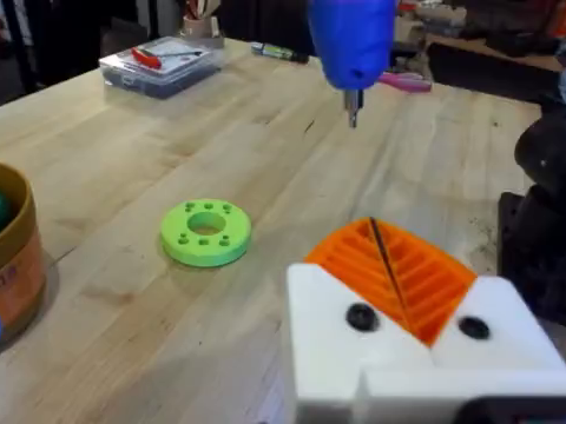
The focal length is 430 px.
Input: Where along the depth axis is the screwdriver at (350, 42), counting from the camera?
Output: 21.3 cm.
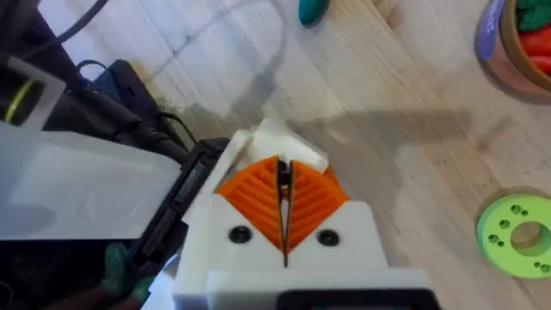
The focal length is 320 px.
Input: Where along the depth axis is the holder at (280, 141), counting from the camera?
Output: 21.5 cm.
